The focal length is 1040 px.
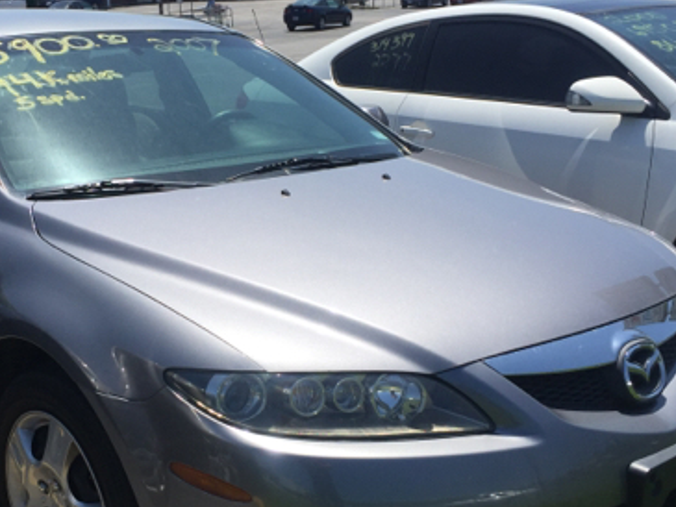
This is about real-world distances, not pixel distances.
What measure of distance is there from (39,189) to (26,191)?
1.5 inches

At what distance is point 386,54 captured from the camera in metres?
6.12

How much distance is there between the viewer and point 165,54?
384 centimetres

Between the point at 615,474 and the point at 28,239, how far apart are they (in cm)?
162

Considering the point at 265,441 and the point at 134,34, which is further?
the point at 134,34

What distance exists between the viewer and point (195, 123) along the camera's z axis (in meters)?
3.56

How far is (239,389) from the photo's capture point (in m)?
2.26

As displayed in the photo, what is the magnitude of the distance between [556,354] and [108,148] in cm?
157

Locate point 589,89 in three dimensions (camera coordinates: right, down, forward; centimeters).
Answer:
(112, -73, 484)

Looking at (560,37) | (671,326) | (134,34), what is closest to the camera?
(671,326)

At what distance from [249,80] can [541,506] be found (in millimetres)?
2211

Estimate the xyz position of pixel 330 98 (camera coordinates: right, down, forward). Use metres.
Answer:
(-0.03, -0.60, 4.13)

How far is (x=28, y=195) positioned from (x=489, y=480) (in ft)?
5.14

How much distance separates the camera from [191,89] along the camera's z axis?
374cm

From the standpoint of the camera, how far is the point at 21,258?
109 inches

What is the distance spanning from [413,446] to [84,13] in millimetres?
2649

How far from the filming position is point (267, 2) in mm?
69428

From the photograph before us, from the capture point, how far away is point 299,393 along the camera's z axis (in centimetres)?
226

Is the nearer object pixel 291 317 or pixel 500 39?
pixel 291 317

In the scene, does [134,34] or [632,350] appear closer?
[632,350]

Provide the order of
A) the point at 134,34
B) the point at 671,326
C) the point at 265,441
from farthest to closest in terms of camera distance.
the point at 134,34 → the point at 671,326 → the point at 265,441

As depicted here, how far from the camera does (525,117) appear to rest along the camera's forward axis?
5.36 metres

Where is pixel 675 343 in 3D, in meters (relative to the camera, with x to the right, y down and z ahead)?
(0.87, 0.24, 2.80)
